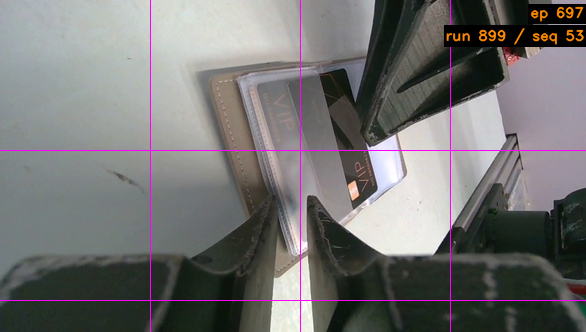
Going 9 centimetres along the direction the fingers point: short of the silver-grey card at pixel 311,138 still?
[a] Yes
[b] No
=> [b] No
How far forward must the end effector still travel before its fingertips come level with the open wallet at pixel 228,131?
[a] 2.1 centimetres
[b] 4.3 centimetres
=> [a] 2.1 centimetres
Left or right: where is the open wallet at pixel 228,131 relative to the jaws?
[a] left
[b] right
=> [a] left
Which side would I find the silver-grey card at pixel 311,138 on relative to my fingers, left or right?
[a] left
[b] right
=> [b] right
